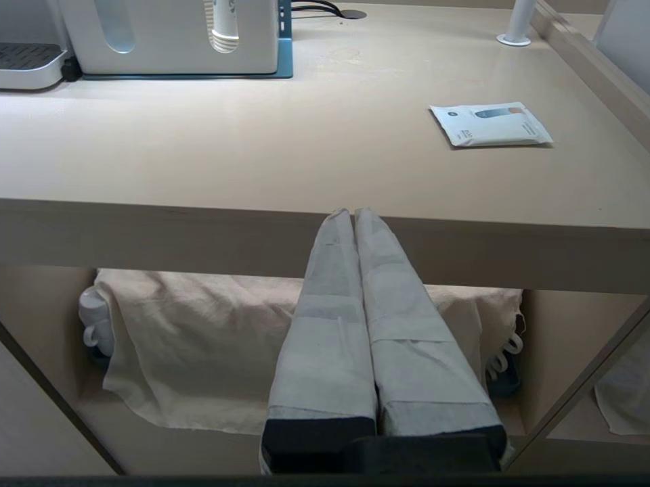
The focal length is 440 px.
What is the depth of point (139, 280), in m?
0.759
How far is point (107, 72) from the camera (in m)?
0.617
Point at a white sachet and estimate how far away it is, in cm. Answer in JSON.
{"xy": [502, 124], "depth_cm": 53.5}
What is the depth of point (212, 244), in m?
0.452
